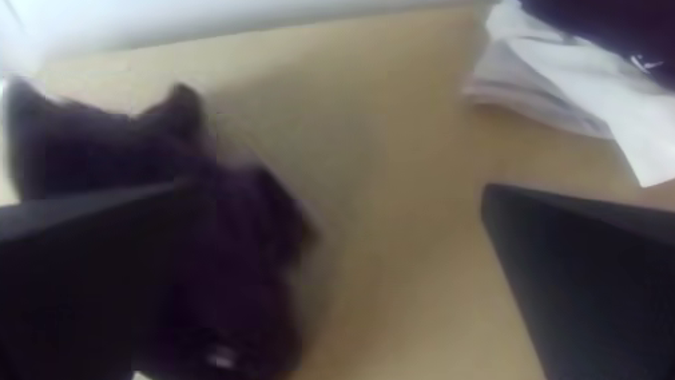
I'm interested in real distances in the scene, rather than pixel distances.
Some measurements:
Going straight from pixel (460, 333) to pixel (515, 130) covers 8.0 in.
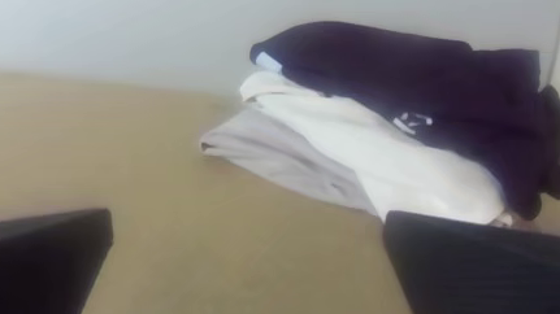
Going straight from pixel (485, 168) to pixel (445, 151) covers 1.3 in.
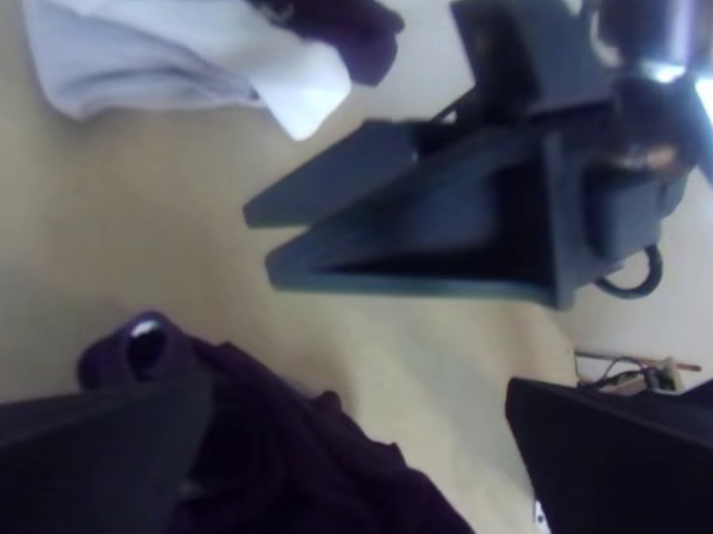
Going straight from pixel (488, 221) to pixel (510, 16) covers 3.3 in.
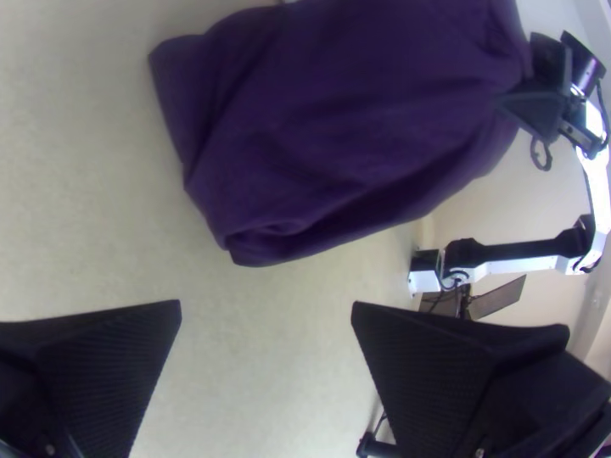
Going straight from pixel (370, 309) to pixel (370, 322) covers 0.2 in.
